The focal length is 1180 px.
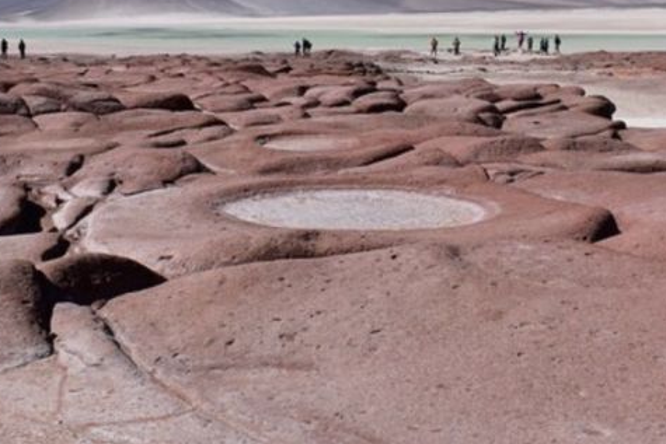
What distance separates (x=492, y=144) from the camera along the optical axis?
903cm

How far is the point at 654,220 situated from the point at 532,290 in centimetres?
162

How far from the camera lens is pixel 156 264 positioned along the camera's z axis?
18.4 feet

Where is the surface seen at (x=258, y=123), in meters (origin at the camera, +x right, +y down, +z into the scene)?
(-0.73, -0.96, 11.48)

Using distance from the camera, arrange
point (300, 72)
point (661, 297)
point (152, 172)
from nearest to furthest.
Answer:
point (661, 297) < point (152, 172) < point (300, 72)

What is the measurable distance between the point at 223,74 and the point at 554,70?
35.5 feet

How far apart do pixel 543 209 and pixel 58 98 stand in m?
8.17

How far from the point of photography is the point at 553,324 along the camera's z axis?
15.0 feet

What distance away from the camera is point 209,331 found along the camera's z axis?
4662mm

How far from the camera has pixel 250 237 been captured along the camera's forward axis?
563cm

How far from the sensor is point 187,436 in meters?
3.86

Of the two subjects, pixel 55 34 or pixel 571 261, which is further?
pixel 55 34

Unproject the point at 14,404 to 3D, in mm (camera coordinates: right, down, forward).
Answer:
(-1113, 637, 4100)

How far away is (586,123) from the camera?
489 inches

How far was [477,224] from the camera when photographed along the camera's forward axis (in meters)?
6.29

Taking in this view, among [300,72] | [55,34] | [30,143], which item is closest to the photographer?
[30,143]

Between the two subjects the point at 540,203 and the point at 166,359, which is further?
the point at 540,203

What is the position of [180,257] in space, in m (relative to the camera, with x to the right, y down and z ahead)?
(-0.73, 0.17, 5.59)

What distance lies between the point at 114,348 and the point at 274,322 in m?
0.64

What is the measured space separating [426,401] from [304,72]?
68.7ft

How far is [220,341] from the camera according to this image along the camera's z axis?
4569mm

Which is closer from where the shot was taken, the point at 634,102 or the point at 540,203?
the point at 540,203

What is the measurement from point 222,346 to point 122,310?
2.14ft
